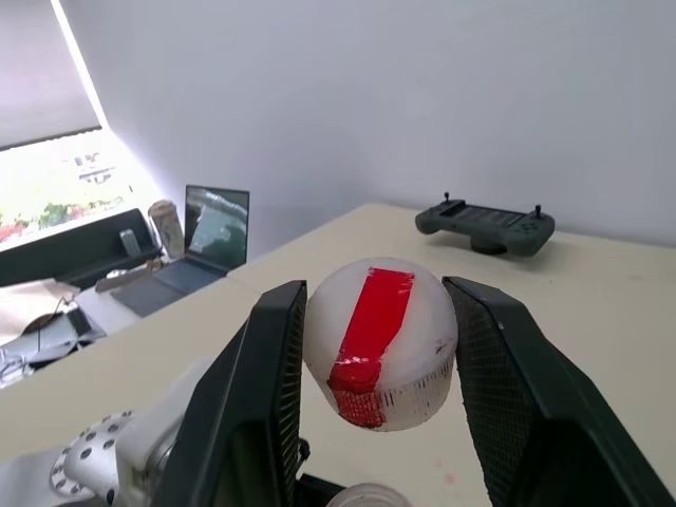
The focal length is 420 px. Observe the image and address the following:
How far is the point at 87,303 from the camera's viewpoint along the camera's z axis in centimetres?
108.5

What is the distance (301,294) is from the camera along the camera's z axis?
0.09 metres

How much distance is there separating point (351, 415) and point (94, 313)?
43.94 inches

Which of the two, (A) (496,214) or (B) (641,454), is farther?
(A) (496,214)

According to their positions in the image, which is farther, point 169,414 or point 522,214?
point 522,214

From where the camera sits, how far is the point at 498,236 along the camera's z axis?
580mm

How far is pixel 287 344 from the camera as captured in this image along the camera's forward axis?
0.228ft

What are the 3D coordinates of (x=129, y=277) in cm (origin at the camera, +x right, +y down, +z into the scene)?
(-58.1, 6.8, 118.0)

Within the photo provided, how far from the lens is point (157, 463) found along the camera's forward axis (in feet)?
0.47

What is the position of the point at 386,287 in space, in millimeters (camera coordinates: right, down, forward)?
(11, 7, 89)

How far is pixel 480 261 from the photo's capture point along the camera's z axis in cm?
62.3

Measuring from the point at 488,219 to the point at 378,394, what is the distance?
592 mm

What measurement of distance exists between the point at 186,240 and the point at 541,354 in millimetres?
1255

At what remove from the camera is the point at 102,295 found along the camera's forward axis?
1114 millimetres

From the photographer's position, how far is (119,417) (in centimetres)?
25.2

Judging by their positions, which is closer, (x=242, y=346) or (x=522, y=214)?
(x=242, y=346)

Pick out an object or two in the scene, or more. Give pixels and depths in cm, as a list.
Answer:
- cap (380, 342): 8.0 cm

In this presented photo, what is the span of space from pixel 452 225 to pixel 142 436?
22.38 inches
